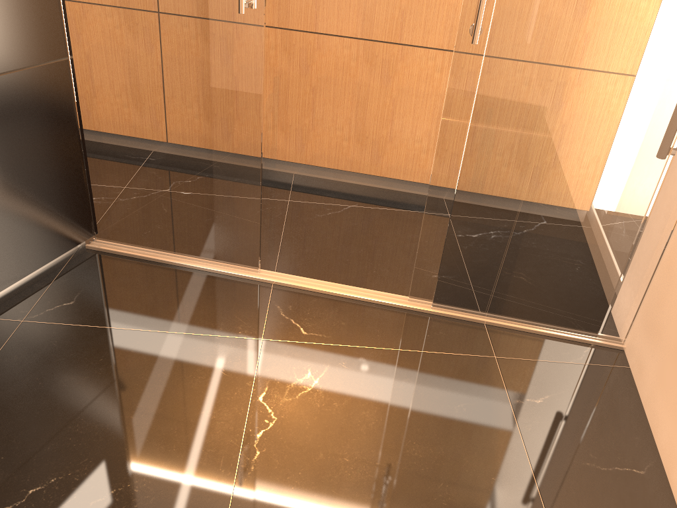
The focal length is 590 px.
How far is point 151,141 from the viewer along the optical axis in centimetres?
263

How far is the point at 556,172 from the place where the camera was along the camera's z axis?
2309 millimetres

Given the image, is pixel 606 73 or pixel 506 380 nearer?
pixel 606 73

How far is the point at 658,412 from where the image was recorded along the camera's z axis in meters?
2.19

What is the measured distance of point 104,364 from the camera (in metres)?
2.27

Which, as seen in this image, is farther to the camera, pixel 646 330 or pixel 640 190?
pixel 646 330

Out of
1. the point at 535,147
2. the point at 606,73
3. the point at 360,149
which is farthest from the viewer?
the point at 360,149

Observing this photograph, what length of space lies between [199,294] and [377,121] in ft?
5.32

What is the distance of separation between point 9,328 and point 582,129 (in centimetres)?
240

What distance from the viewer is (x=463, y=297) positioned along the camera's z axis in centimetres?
268

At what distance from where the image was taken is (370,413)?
7.13 ft

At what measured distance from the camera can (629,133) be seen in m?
2.18

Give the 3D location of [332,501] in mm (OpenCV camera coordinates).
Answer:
(-18, 777, 1845)

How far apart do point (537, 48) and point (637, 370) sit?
4.54 feet

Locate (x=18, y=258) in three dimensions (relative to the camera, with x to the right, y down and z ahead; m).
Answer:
(-1.39, 0.02, 2.56)

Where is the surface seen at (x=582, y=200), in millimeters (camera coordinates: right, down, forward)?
(974, -215, 2344)

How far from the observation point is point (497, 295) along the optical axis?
264 centimetres

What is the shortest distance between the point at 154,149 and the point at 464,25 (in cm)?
144

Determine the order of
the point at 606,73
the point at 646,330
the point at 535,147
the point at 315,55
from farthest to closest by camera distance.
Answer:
the point at 315,55, the point at 646,330, the point at 535,147, the point at 606,73

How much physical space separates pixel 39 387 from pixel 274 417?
0.86 meters

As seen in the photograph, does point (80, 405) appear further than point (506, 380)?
No

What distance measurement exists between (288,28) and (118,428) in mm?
2457

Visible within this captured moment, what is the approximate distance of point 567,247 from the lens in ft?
8.05
